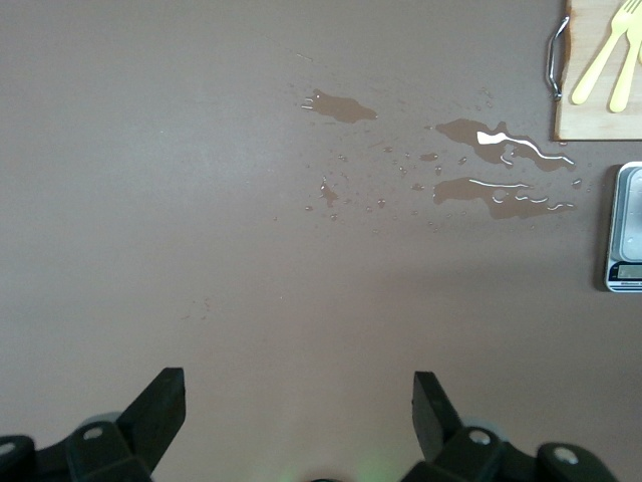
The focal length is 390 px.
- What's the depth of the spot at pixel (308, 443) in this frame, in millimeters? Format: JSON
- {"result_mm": 700}
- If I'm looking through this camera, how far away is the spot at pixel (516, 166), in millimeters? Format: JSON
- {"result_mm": 605}
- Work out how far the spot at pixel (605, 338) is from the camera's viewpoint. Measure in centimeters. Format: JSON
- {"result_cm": 64.9}
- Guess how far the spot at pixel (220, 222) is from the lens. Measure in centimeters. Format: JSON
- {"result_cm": 63.7}
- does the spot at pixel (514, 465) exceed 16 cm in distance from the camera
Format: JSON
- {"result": false}
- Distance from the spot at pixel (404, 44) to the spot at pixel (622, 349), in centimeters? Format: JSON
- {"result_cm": 61.7}
